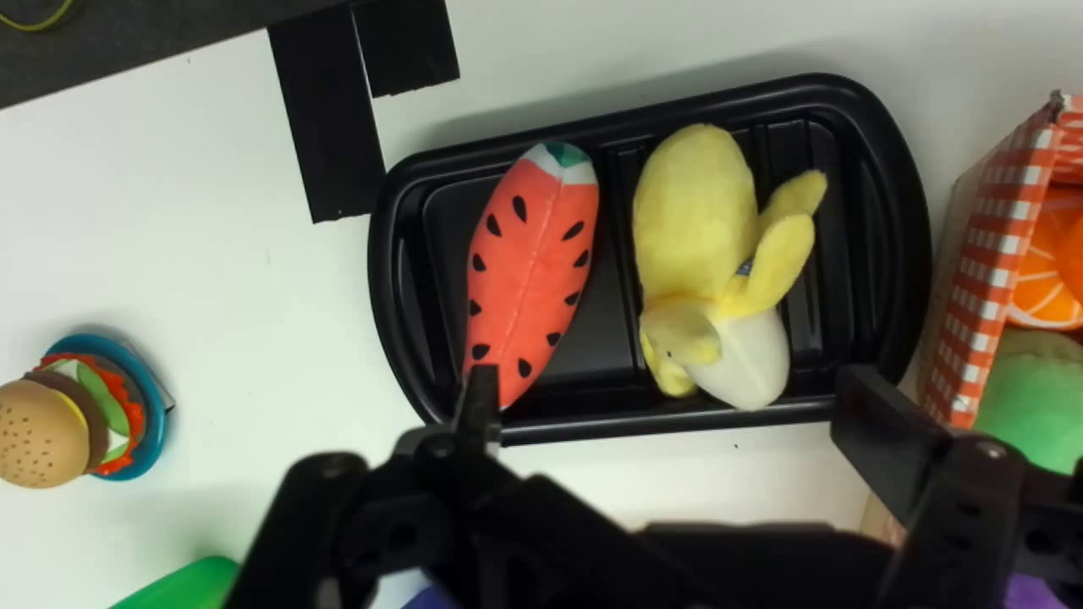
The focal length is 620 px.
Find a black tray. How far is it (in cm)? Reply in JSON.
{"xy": [596, 338], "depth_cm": 33.0}
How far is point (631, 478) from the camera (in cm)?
34.3
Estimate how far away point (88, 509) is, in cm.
43.4
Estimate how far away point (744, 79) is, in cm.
29.0
